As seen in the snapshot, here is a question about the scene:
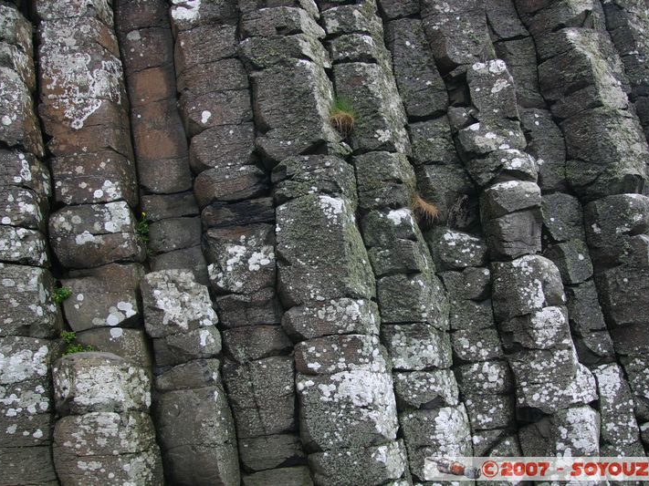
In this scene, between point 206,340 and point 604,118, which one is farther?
point 604,118

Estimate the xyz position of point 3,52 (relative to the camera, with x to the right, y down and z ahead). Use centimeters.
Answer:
(-396, -235, 937)

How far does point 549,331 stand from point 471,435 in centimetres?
165

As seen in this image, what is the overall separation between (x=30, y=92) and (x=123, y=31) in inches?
67.5

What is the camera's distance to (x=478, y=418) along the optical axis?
9.57m

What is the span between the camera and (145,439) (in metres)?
8.37

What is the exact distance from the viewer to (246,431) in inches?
345

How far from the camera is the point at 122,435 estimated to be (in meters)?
8.15

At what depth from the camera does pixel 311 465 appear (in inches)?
333

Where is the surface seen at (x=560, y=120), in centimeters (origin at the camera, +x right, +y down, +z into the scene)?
(360, -187, 1143)

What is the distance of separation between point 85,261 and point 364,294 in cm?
340

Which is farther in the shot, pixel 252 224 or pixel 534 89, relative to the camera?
pixel 534 89

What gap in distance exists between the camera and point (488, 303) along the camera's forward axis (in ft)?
32.8

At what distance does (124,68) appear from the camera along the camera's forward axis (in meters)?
10.5

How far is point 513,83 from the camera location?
426 inches

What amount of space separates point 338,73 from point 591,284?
4.61m

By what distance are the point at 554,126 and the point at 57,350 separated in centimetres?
772

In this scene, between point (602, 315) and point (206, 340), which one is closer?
point (206, 340)

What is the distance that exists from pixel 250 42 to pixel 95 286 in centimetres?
373

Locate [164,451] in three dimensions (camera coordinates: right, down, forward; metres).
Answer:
(-1.82, 2.39, 8.63)

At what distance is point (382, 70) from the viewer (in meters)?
10.9
